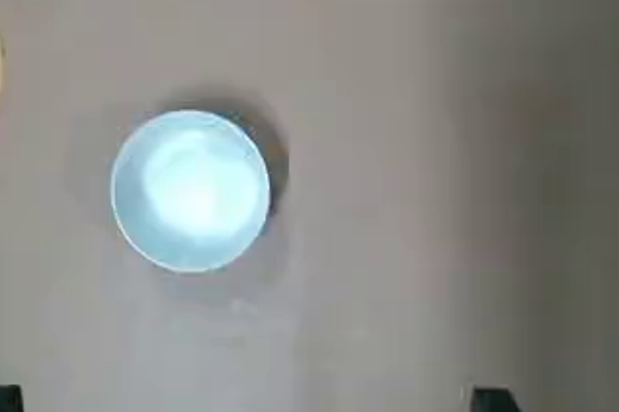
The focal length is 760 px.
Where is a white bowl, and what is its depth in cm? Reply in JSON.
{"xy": [192, 182], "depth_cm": 60.1}
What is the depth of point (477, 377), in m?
0.589
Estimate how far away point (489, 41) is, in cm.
58.7
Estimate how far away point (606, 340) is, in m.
0.580
